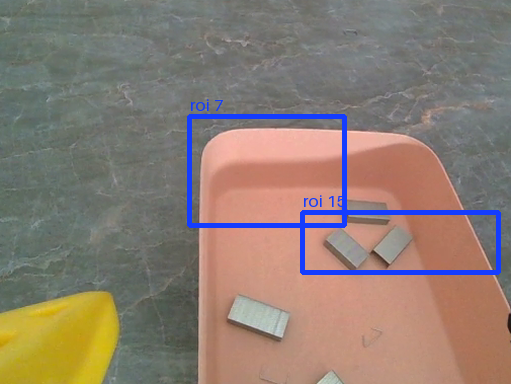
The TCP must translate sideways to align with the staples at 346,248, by 1.9 centimeters right.
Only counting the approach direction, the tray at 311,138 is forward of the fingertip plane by 13.7 centimeters.
